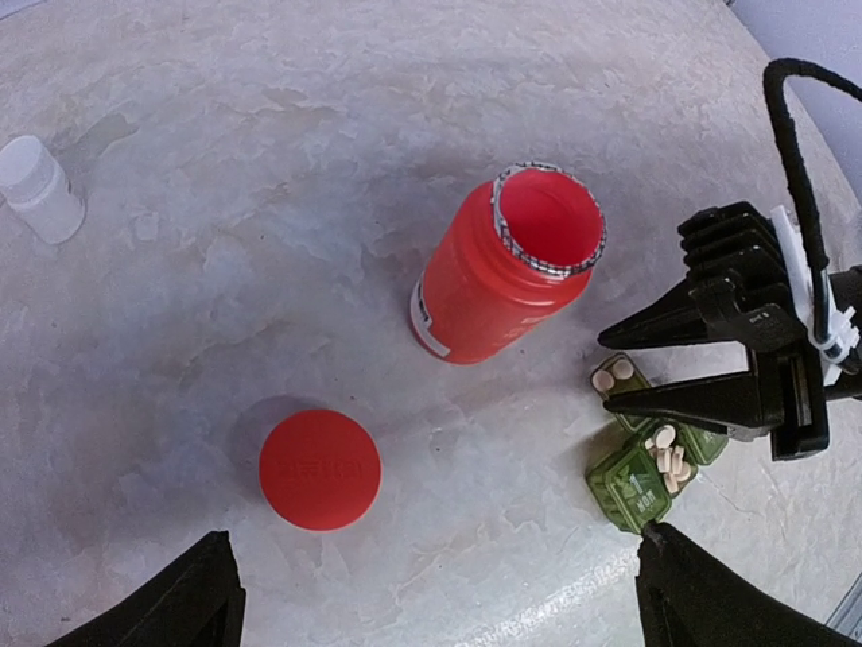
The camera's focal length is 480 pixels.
Trading the positions of the red plastic bottle at (516,255) and the small white bottle at (34,182), which of them, the small white bottle at (34,182) or the red plastic bottle at (516,255), moves to the right? the small white bottle
If the small white bottle at (34,182) were pushed sideways until it fit snugly against the red plastic bottle at (516,255), which way would it travel in the photo, left or right? right
